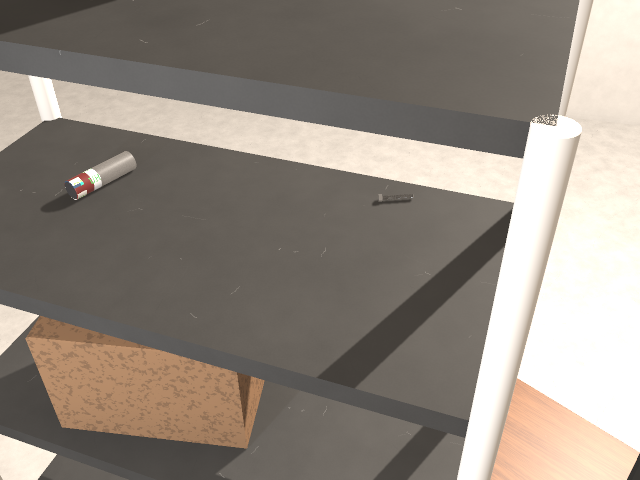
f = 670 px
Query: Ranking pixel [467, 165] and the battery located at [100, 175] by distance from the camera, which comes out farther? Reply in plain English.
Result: Pixel [467, 165], it's more distant.
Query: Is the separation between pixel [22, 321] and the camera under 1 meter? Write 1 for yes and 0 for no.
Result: 0
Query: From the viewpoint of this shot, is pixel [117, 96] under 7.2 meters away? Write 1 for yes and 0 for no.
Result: 1
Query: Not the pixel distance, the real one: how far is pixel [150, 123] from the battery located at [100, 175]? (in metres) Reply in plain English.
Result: Close to 3.07 meters.
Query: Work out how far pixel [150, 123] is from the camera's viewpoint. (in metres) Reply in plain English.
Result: It's 3.40 meters away.
